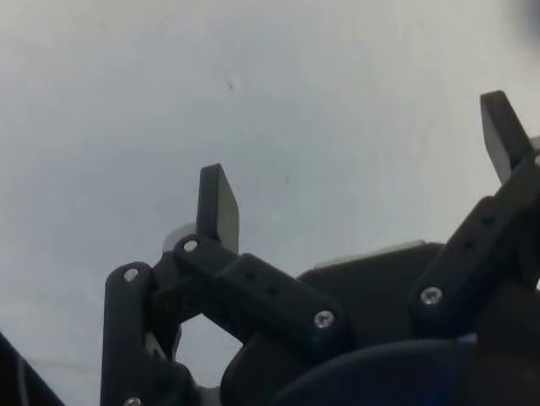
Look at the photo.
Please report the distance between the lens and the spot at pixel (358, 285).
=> 148mm
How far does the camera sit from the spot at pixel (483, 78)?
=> 472mm
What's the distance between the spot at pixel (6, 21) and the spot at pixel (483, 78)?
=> 299mm
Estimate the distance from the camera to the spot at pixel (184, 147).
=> 519mm
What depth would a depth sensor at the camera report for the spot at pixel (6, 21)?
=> 465mm
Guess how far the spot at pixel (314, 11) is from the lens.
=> 449mm
